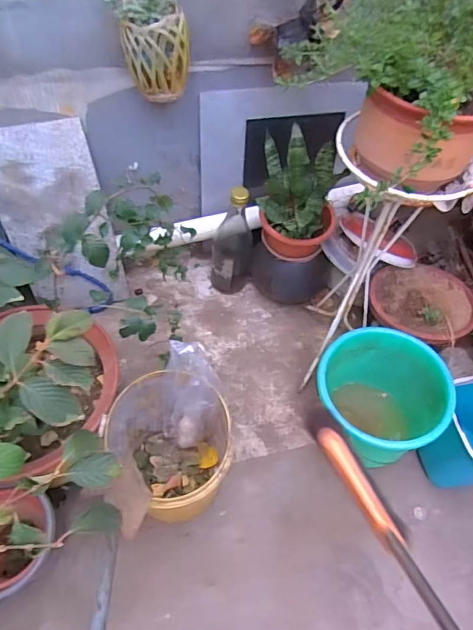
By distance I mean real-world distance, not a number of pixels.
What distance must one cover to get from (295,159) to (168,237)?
0.404 metres

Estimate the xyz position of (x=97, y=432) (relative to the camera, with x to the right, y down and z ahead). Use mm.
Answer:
(-302, 255, 1000)

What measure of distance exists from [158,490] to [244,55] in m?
1.138

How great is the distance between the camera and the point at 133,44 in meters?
1.001

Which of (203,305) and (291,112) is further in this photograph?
(203,305)

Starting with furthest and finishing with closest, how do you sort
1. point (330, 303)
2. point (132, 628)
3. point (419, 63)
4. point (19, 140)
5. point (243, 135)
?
point (330, 303), point (243, 135), point (19, 140), point (132, 628), point (419, 63)

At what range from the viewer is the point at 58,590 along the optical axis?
44.86 inches

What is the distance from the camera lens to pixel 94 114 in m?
1.230

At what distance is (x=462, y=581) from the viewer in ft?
3.616

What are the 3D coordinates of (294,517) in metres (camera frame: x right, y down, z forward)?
(0.152, 0.535, 1.218)

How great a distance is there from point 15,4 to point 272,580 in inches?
57.23

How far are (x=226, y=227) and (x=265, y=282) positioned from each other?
8.90 inches

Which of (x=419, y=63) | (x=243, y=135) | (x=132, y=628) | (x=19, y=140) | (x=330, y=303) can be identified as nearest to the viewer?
(x=419, y=63)

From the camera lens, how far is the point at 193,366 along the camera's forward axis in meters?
1.054

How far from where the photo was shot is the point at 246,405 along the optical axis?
1390 millimetres

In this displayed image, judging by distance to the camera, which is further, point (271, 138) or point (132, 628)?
point (271, 138)

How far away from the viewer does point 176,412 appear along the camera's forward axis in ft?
3.782

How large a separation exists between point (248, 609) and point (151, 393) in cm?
56.9

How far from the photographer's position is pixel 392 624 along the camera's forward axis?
110.3 centimetres

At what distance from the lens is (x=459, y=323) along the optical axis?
130.7 cm

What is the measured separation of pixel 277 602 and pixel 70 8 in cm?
147.4

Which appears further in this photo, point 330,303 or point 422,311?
point 330,303

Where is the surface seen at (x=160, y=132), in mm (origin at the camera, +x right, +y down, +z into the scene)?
(-217, -522, 1313)
